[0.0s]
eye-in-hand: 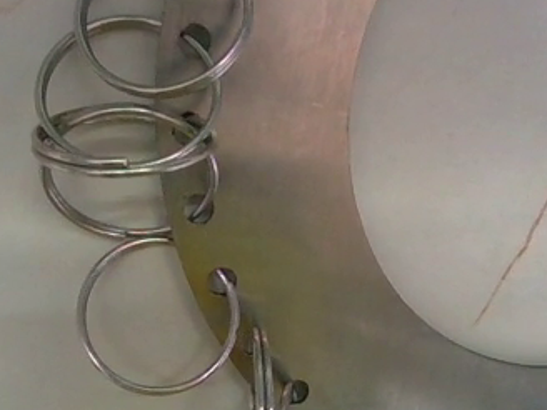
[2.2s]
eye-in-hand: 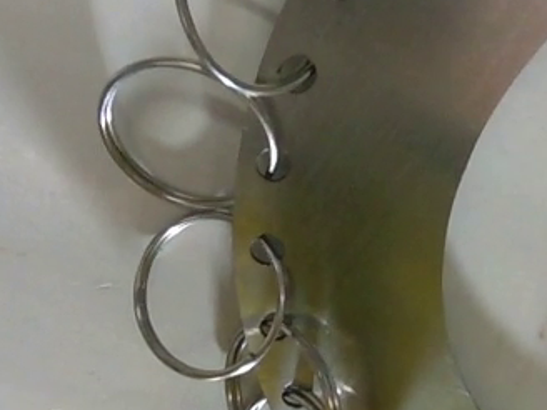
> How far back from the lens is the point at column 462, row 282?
about 90 mm
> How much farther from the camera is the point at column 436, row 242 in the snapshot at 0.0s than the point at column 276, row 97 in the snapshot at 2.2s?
26 mm
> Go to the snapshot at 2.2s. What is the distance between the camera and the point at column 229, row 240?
about 91 mm
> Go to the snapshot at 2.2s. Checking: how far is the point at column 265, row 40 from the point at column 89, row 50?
about 23 mm
